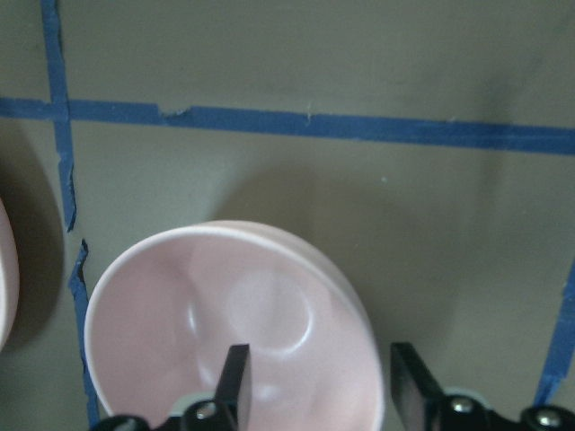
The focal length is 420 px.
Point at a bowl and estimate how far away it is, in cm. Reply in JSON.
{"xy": [194, 291], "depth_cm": 20.9}
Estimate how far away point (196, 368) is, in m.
0.214
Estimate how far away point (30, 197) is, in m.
0.225
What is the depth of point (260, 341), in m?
0.212
